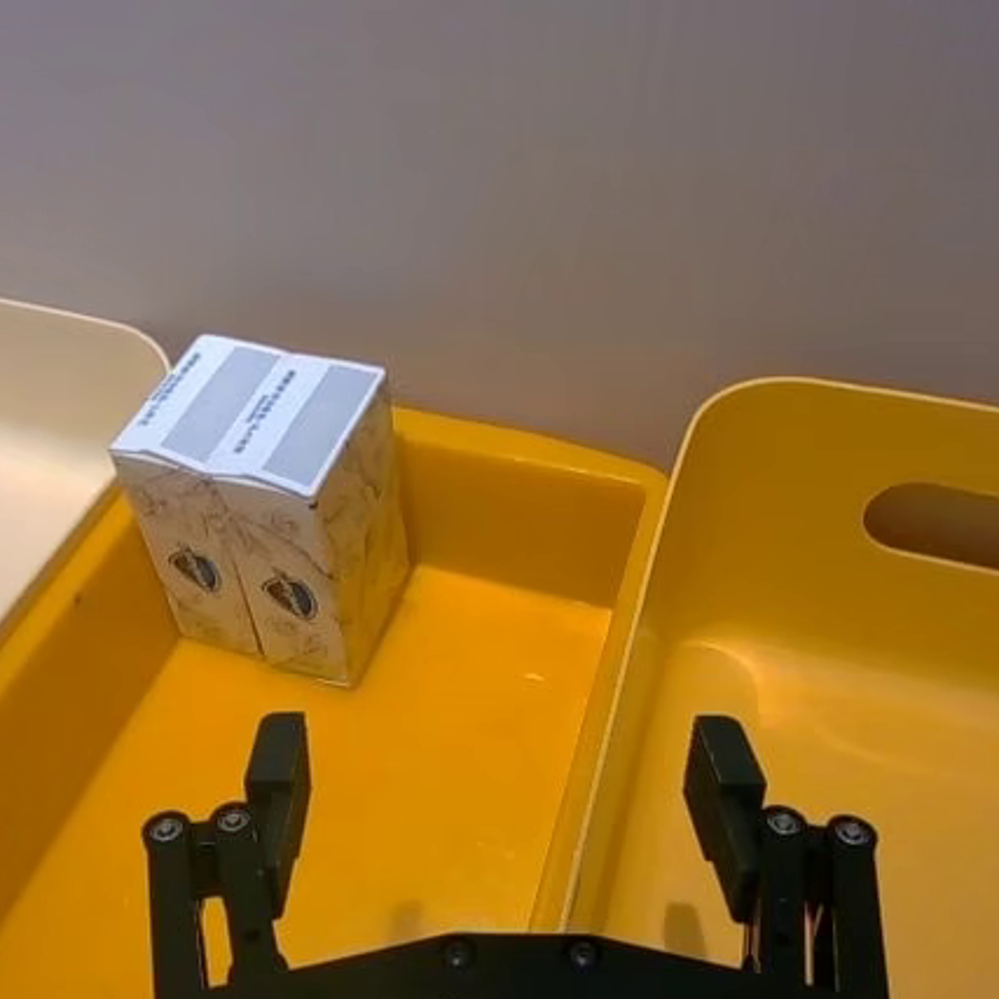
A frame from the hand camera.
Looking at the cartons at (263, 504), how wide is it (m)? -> around 0.100 m
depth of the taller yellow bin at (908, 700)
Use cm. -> around 32.3 cm
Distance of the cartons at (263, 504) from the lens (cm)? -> around 26.9 cm
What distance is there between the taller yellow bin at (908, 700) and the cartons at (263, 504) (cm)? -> around 23.3 cm
